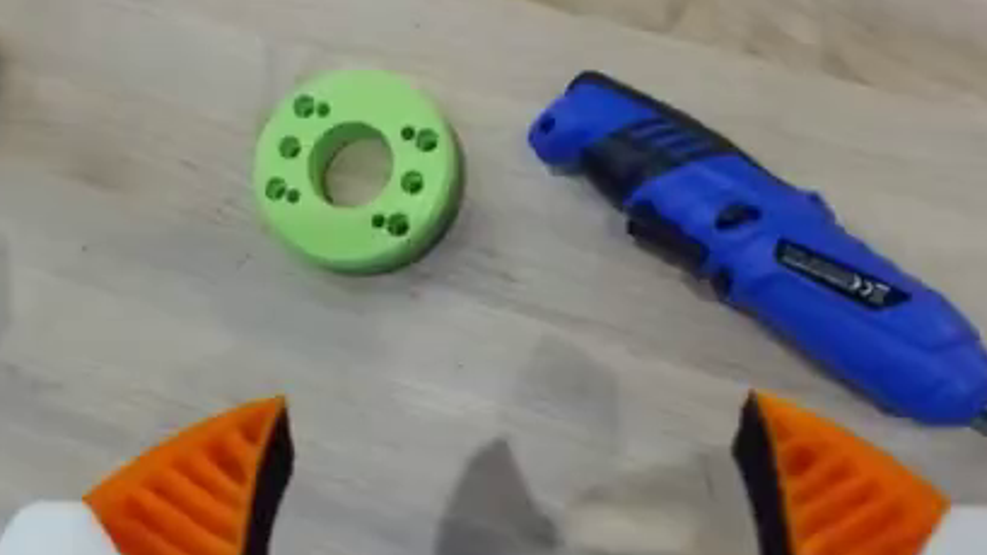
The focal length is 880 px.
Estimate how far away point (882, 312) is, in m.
0.33
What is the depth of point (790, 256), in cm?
32.9
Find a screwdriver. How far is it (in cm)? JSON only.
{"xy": [771, 244], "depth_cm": 33.1}
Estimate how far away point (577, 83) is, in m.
0.36
